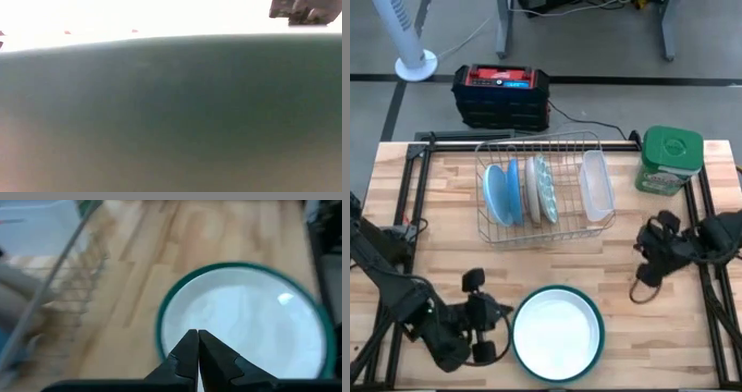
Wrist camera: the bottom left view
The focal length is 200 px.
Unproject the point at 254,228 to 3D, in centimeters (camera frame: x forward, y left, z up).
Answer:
(45.7, -19.4, 15.6)

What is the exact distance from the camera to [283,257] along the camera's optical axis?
0.39 metres

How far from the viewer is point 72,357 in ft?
1.09

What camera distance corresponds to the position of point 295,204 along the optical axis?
48.7 cm

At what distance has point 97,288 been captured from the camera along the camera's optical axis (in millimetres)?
412

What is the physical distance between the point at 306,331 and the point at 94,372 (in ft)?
1.07

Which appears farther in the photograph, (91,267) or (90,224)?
(90,224)

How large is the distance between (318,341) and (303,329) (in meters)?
0.03

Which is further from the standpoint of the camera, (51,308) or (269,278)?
(51,308)

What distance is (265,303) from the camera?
1.045 feet

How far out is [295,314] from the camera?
0.972 ft

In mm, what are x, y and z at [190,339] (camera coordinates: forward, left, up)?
(90, -9, -20)

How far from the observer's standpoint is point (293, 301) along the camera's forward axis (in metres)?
0.30

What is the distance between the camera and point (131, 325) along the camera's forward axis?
35.1cm

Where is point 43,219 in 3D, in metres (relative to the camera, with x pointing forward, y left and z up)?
(0.354, 0.218, 0.130)

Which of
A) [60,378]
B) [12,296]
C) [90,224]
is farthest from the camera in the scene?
[90,224]

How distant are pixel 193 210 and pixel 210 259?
186 millimetres

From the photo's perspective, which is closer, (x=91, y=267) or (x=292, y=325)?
(x=292, y=325)

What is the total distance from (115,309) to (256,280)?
258 mm

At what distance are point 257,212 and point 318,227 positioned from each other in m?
0.14

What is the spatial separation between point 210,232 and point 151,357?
0.32 m

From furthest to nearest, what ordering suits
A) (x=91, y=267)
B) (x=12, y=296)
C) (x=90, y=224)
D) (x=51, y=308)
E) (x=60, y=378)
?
(x=90, y=224), (x=91, y=267), (x=51, y=308), (x=60, y=378), (x=12, y=296)

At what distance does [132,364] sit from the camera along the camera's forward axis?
0.31m
